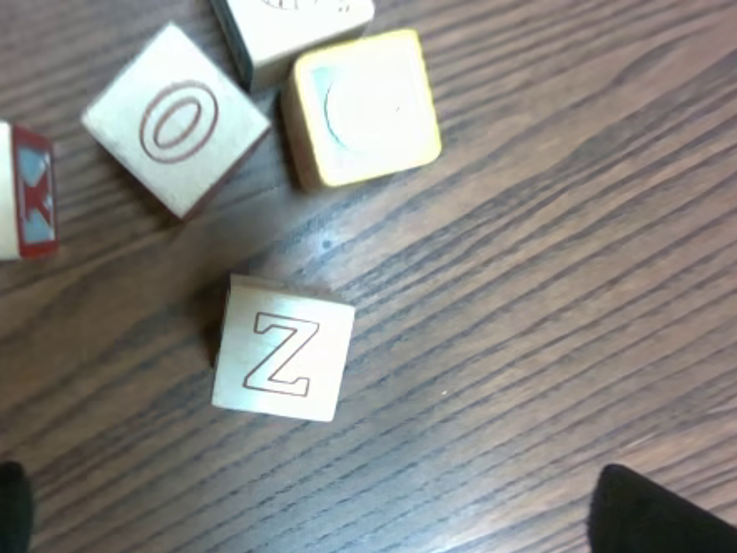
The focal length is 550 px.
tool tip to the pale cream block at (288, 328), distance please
Around 0.043 metres.
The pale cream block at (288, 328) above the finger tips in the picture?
Yes.
